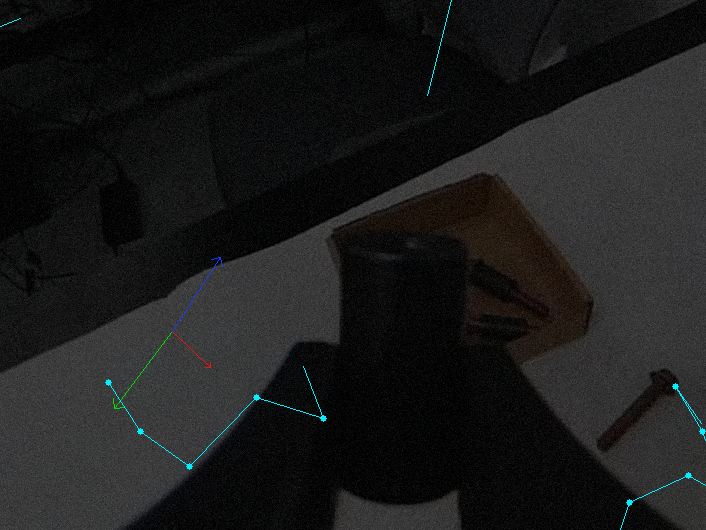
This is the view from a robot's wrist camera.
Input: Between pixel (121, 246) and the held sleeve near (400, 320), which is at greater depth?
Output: Pixel (121, 246) is deeper.
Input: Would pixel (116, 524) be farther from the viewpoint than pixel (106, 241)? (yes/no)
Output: no
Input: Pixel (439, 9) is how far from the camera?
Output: Maybe 1.3 metres.
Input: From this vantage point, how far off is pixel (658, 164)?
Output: Roughly 0.7 metres from the viewpoint.
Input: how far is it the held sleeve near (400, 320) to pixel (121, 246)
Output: approx 1.7 metres
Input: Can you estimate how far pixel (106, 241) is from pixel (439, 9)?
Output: Around 0.9 metres, point to point.
